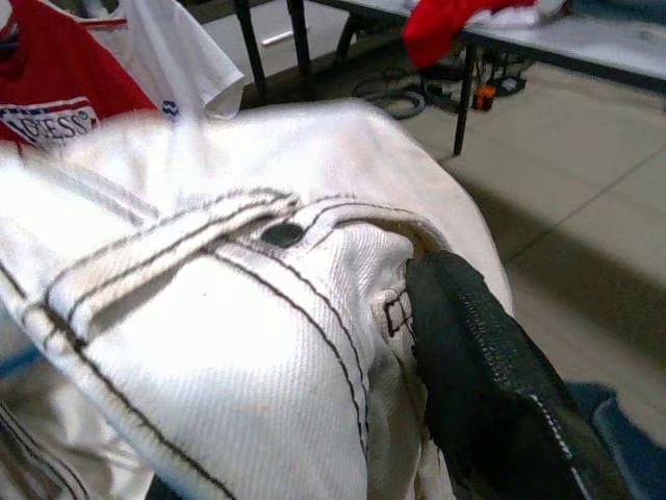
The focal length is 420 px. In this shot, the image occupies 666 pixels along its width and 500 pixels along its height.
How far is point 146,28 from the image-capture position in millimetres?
670

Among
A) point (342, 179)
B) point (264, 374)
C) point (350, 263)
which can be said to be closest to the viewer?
point (264, 374)

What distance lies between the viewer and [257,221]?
83mm

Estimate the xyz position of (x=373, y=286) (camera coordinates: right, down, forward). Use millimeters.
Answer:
(7, 8, 80)

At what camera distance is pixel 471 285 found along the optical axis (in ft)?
0.239

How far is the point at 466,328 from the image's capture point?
0.065 metres

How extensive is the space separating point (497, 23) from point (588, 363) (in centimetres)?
73.4

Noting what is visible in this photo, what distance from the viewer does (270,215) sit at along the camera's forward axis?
8.4 centimetres

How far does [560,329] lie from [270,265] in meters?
1.014

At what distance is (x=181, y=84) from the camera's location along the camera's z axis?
0.713 metres

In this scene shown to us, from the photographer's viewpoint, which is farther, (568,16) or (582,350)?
(582,350)

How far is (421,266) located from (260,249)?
0.103 feet

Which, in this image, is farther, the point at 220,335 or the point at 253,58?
the point at 253,58

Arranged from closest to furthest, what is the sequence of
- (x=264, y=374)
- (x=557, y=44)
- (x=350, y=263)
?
(x=264, y=374) → (x=350, y=263) → (x=557, y=44)

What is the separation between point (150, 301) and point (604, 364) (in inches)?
41.01

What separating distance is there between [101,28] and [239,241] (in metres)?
0.783

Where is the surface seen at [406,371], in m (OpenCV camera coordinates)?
(0.014, 0.025, 0.081)

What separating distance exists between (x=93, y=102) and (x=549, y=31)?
669mm

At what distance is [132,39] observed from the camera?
2.264 feet

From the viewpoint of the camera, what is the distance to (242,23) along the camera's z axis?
2.585 ft

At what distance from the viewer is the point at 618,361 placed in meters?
0.879

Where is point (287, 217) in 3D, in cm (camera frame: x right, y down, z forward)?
(-1.0, -0.5, 8.4)

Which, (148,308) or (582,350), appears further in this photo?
(582,350)
